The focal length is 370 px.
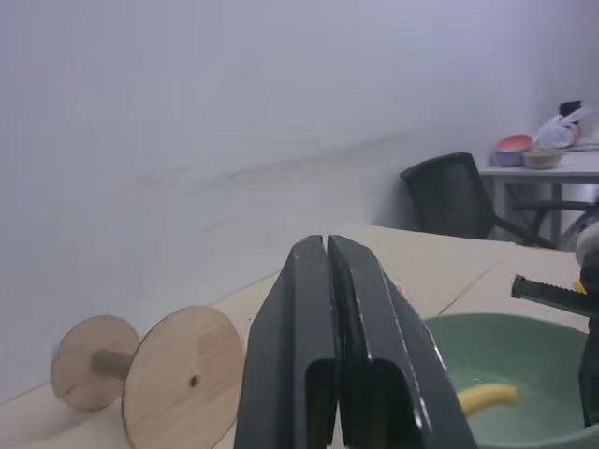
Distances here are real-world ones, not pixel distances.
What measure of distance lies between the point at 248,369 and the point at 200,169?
0.688m

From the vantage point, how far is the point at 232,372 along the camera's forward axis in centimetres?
40.7

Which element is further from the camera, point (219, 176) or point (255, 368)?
point (219, 176)

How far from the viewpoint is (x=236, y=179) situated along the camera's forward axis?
0.755 m

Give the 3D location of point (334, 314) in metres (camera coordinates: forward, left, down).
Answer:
(0.067, -0.006, 0.016)

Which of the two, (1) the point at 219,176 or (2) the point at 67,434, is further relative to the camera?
(1) the point at 219,176

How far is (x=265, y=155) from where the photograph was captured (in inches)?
31.26

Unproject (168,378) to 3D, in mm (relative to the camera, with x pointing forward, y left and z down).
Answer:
(350, 125, 146)

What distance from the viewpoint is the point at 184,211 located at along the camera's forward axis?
69.9cm

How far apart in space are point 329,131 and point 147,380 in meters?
0.696

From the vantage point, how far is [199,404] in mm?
370

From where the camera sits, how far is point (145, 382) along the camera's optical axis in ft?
1.098

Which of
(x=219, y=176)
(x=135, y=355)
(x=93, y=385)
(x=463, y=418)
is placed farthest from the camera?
(x=219, y=176)

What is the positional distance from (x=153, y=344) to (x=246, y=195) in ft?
1.521

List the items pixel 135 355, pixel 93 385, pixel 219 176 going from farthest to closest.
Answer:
pixel 219 176
pixel 93 385
pixel 135 355

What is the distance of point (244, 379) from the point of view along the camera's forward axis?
0.062m

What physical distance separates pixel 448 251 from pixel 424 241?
3.64 inches

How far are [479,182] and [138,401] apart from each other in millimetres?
1202

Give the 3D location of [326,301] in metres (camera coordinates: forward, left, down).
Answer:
(0.068, -0.005, 0.014)

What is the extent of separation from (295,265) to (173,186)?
0.654 metres

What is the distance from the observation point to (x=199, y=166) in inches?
28.00

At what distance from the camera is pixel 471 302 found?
571 mm
